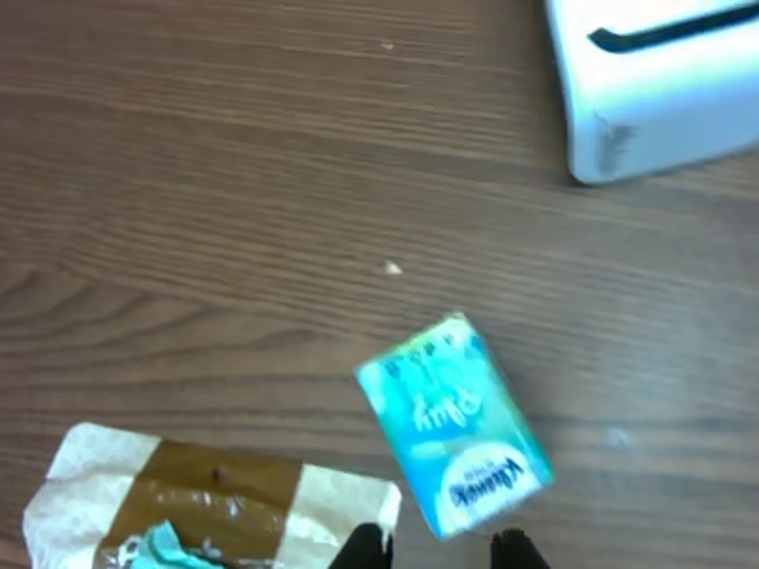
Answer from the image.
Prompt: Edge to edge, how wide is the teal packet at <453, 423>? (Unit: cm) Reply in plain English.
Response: Best guess: 5.0 cm.

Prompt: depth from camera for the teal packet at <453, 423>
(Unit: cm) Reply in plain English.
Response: 23.3 cm from the camera.

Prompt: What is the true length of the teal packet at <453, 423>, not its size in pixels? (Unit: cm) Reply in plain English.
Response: I'd say 7.3 cm.

